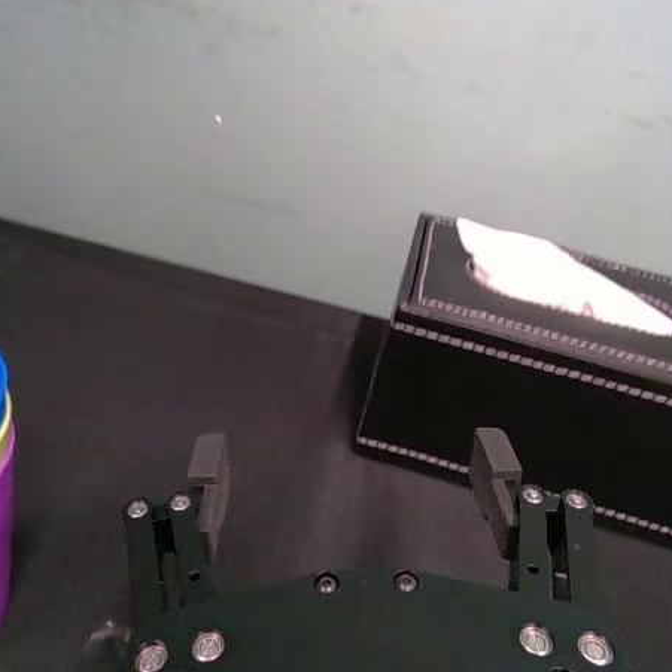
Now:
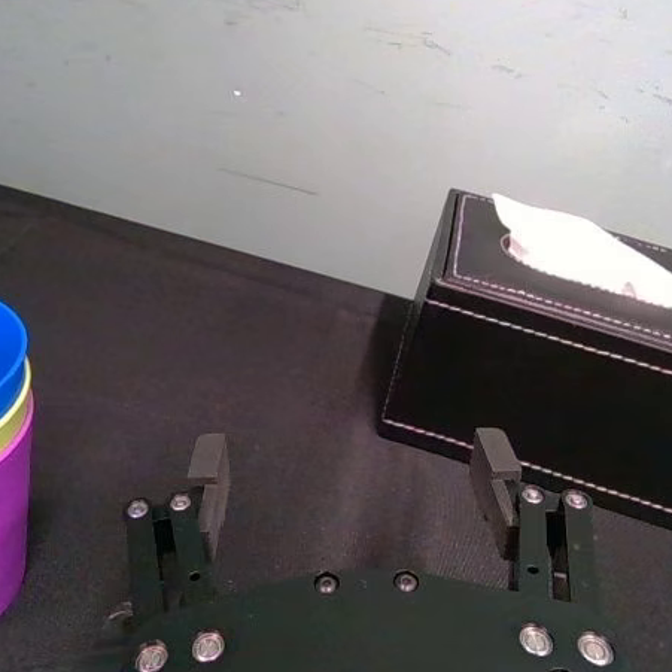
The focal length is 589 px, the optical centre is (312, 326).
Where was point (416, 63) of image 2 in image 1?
[390, 87]
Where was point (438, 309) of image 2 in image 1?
[404, 334]
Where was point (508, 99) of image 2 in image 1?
[480, 120]
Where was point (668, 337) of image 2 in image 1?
[622, 356]
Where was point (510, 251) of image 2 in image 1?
[474, 274]
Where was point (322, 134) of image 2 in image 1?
[302, 157]
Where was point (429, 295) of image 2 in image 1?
[397, 319]
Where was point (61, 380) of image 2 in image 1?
[46, 407]
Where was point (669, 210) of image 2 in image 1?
[639, 225]
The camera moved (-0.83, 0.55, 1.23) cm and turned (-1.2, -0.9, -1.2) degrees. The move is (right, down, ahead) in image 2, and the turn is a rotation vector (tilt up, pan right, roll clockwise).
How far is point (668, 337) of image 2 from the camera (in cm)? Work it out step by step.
Match in image 1: (622, 356)
Lens distortion: small
Corrected for the turn = (622, 356) rotated by (1.2, 0.9, 1.2) degrees = (633, 350)
Parallax in x = 633 - 668 = -35 px
Pixels from centre = 633 - 312 = 321 px
Depth = (focal length × move right - pixels from centre × move ahead) / parallax = (589 × (-0.83) - 321 × 1.23) / (-35) = (-488.87 - 394.83) / (-35) = -883.7 / (-35) = 25.2 cm
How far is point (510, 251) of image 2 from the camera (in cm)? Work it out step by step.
Match in image 1: (474, 274)
Lens distortion: small
Corrected for the turn = (474, 274) rotated by (1.2, 0.9, 1.2) degrees = (486, 265)
Parallax in x = 486 - 510 = -24 px
Pixels from centre = 486 - 312 = 174 px
Depth = (focal length × move right - pixels from centre × move ahead) / parallax = (589 × (-0.83) - 174 × 1.23) / (-24) = (-488.87 - 214.02) / (-24) = -702.89 / (-24) = 29.3 cm
